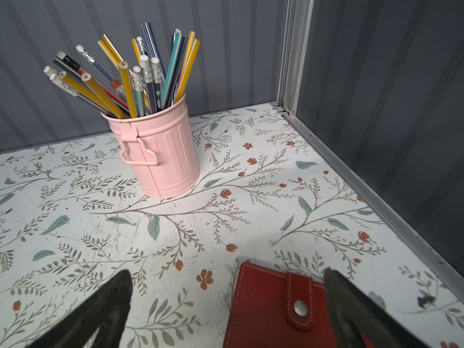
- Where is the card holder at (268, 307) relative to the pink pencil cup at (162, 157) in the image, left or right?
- right
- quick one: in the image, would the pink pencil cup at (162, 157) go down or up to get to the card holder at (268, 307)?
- down
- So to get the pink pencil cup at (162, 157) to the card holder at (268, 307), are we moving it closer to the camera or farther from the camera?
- closer
